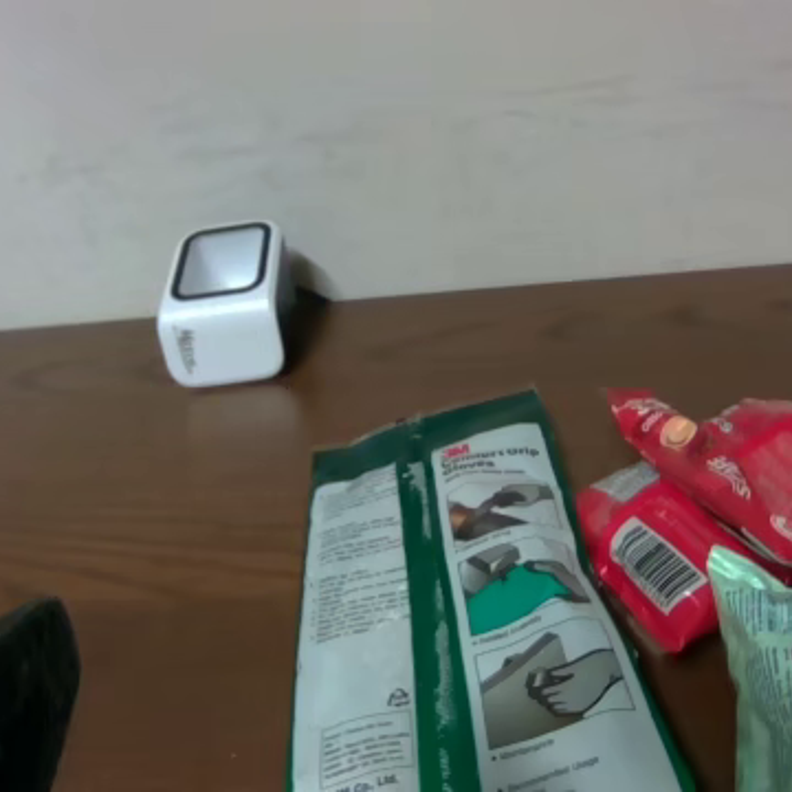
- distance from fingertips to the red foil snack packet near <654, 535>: 22 centimeters
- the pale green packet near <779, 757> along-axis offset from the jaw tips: 7 centimeters
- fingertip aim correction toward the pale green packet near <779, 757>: 10 centimeters right / 11 centimeters down
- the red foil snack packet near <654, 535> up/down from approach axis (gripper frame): 10 centimeters down
